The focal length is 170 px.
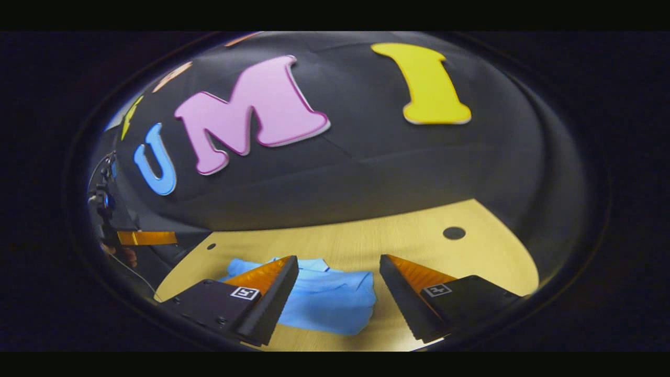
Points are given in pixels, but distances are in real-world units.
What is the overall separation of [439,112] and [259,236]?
2.394 feet

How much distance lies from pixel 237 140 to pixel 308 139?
0.181 m

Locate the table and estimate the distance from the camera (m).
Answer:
[419, 240], 0.356 m

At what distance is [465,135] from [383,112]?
0.241 meters

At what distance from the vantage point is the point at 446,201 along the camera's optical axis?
44.3cm

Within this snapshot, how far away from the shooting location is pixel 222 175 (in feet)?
1.336

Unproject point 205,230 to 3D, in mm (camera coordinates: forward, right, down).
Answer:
(586, -605, 197)

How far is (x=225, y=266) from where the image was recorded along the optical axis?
425mm

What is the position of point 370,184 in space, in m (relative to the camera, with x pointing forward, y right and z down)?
(0.419, 0.089, -0.025)

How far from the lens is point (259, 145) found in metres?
0.355

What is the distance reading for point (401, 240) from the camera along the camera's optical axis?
38.3 centimetres

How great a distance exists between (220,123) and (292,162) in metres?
0.226

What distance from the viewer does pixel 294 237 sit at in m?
0.520

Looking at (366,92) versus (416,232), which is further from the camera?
(416,232)

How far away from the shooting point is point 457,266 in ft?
0.783

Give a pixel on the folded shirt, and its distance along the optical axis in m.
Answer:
(325, 306), 0.240 m

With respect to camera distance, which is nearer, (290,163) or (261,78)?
(261,78)

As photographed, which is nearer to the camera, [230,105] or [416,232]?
[230,105]

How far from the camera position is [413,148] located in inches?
13.89
